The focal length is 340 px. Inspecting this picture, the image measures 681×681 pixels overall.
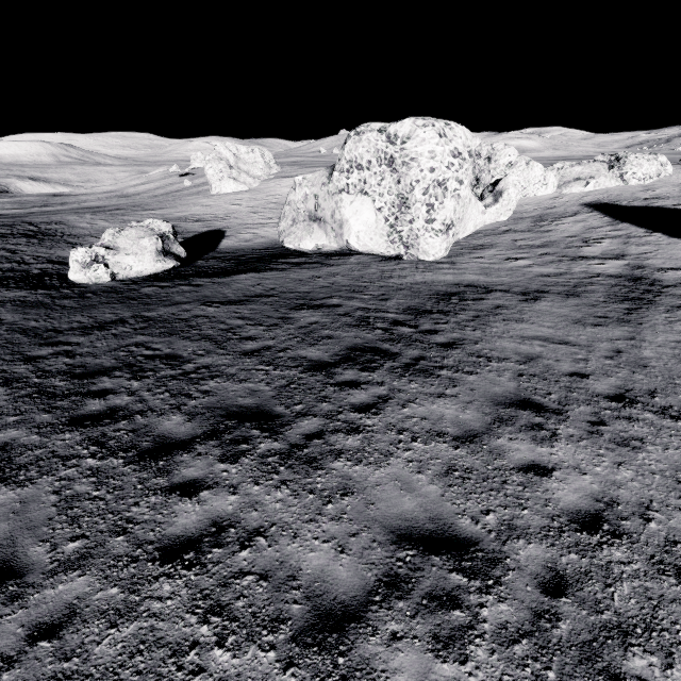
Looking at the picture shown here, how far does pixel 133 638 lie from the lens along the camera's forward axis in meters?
3.66

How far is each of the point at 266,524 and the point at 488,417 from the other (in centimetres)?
484

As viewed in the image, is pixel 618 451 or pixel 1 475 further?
pixel 618 451

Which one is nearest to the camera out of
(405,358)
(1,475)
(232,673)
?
(232,673)

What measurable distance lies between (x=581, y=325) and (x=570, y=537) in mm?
8977

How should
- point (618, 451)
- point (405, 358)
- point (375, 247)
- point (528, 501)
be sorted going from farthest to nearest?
point (375, 247) > point (405, 358) > point (618, 451) > point (528, 501)

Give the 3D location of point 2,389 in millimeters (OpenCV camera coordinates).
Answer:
(-7899, 1157, 7961)

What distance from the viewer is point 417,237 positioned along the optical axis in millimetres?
19109

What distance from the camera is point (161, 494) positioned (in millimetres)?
5340

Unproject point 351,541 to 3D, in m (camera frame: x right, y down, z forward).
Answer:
(0.15, 2.76, 4.68)

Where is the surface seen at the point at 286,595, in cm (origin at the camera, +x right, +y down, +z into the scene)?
(-64, 304, 406)

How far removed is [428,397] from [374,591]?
171 inches

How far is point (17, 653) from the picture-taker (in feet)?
11.6

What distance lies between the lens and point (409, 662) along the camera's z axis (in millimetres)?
3512

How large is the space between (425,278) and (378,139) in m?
7.96

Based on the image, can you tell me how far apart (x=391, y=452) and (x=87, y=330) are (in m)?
10.9

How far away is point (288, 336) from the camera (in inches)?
427

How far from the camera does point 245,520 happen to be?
4.93 metres

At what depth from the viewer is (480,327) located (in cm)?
1139

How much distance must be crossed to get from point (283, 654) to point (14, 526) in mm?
4284

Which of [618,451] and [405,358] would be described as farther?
[405,358]

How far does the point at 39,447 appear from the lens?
6.25 metres

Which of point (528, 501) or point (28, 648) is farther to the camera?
point (528, 501)
